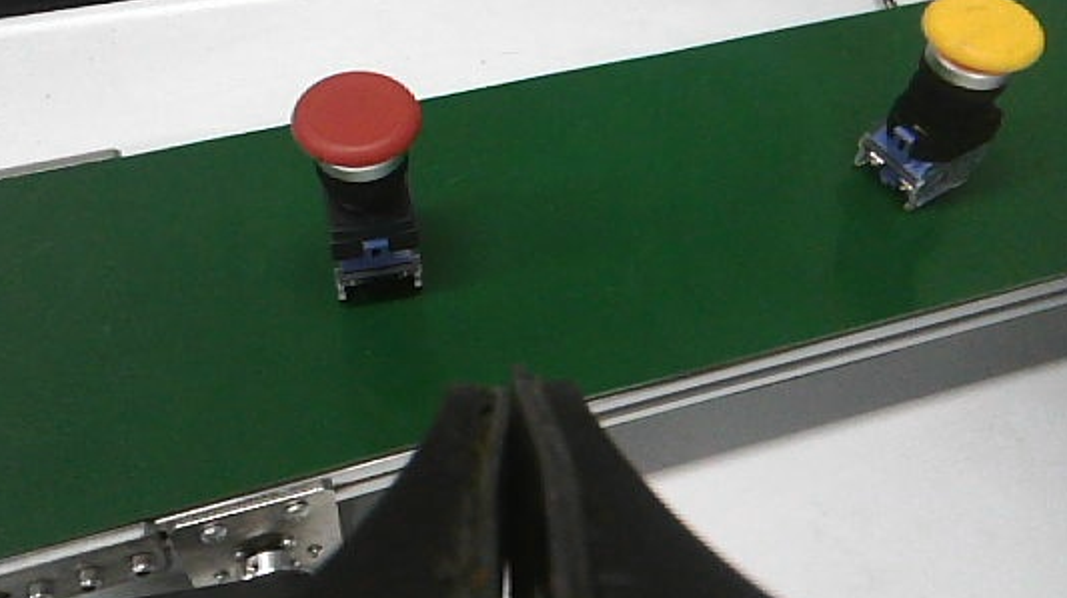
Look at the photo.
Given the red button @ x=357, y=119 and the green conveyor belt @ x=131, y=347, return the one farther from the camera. That would be the green conveyor belt.
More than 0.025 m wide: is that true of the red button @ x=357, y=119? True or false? true
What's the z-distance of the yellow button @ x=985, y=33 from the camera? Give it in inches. Close to 12.3 in.
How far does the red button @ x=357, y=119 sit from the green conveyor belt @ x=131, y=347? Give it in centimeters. Around 11.6 cm, point to point.
